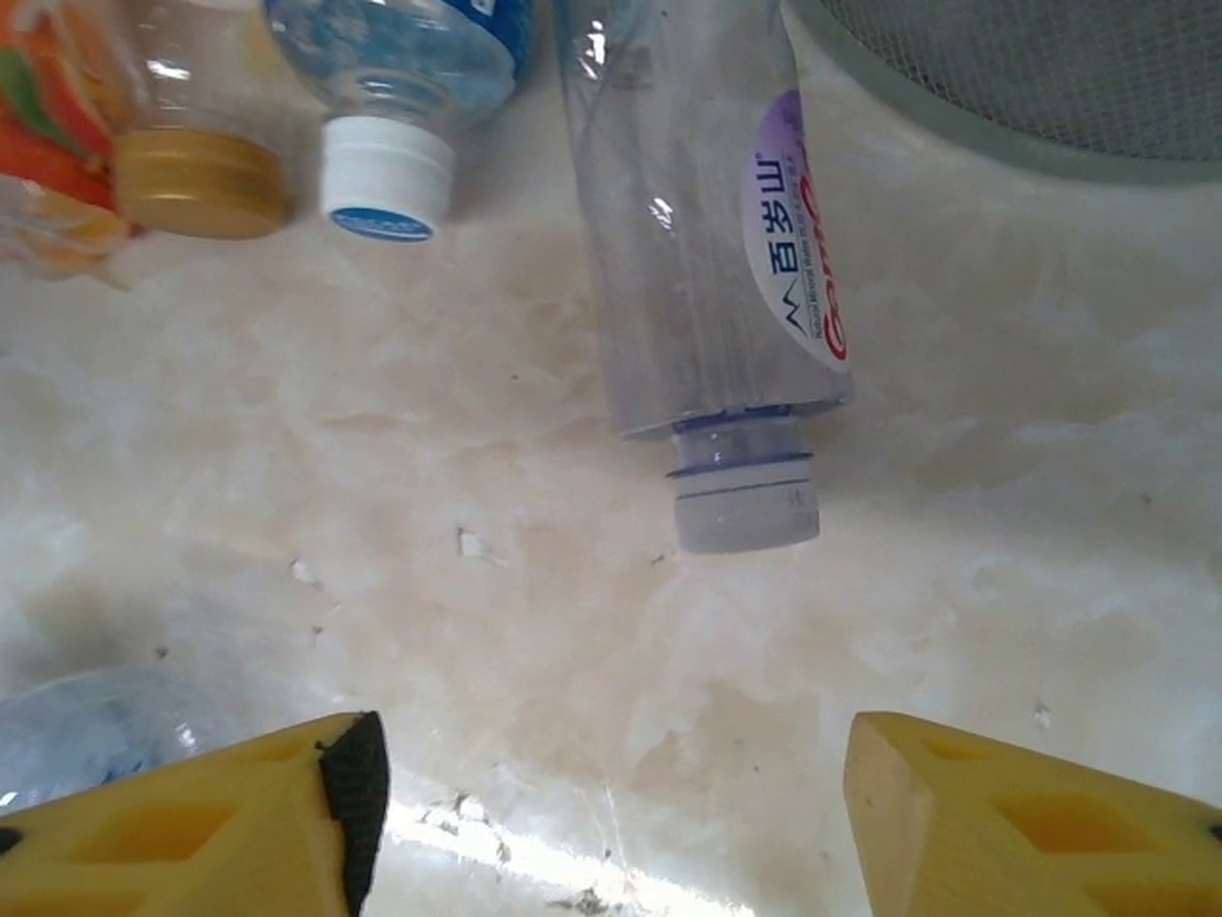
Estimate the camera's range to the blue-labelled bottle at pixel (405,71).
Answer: I'd estimate 6.8 in.
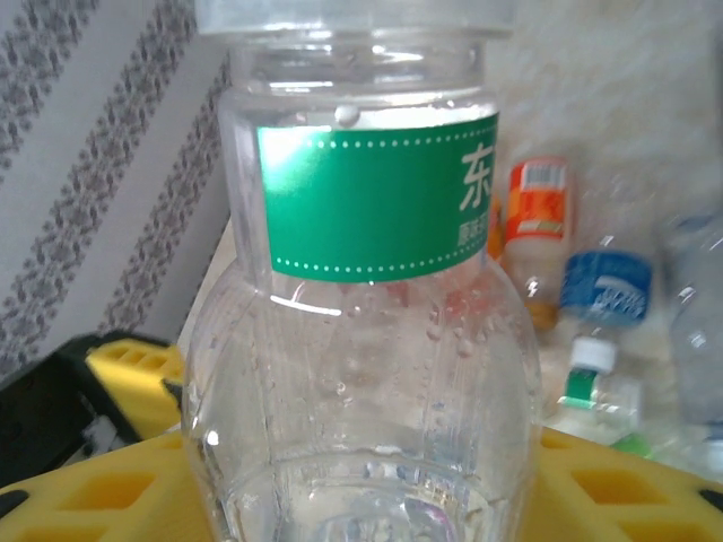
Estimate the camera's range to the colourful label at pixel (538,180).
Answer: I'd estimate 15.6 in.
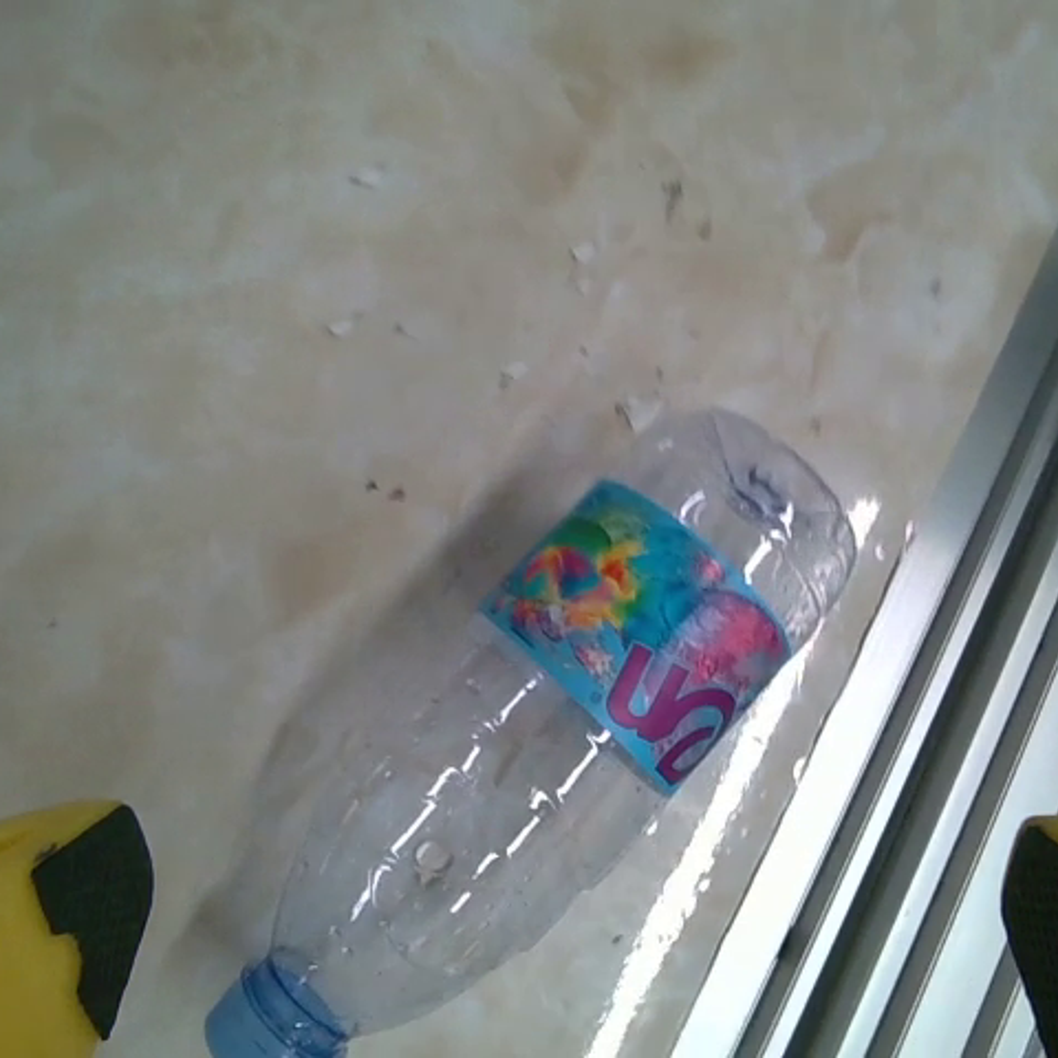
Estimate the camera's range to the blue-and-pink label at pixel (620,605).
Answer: I'd estimate 7.8 in.
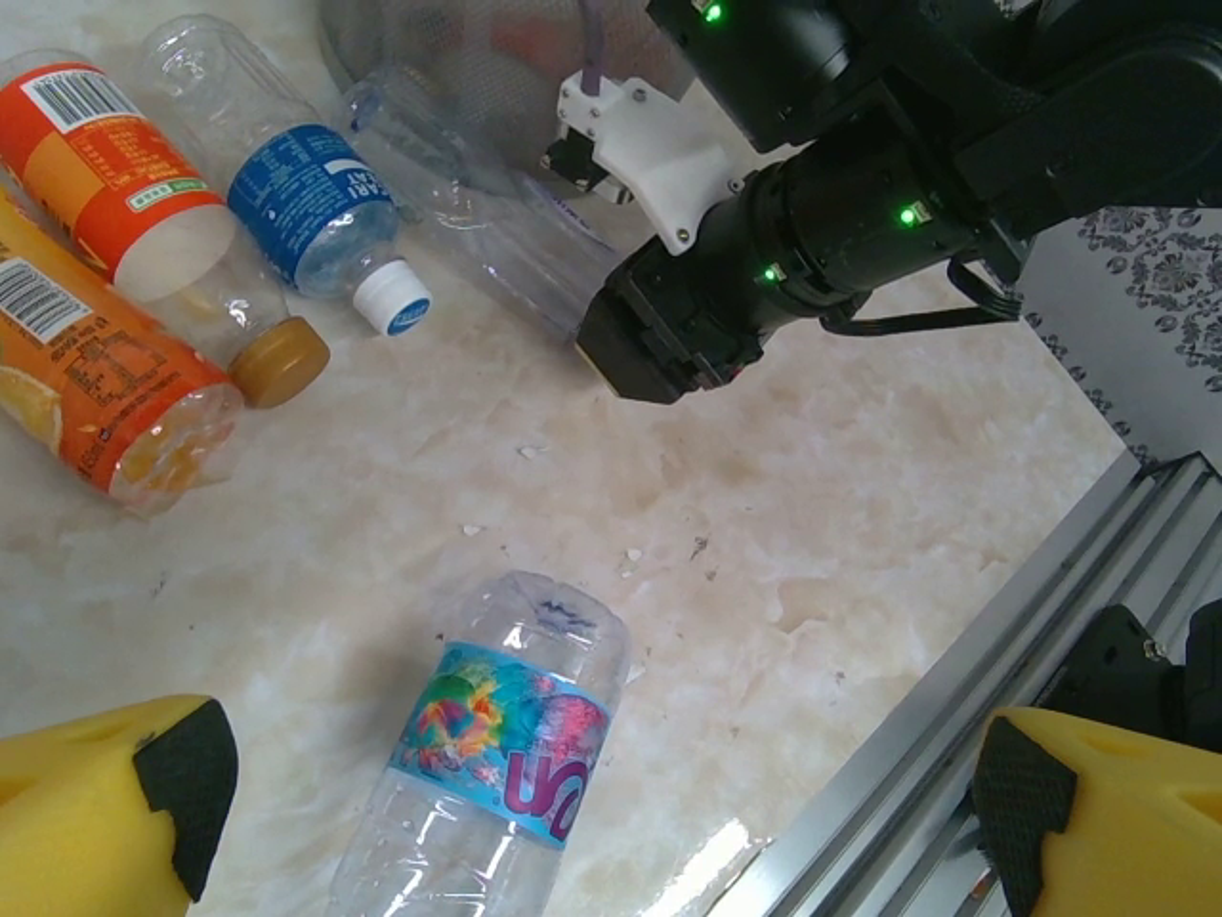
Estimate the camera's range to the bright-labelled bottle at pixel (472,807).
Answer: I'd estimate 9.3 in.
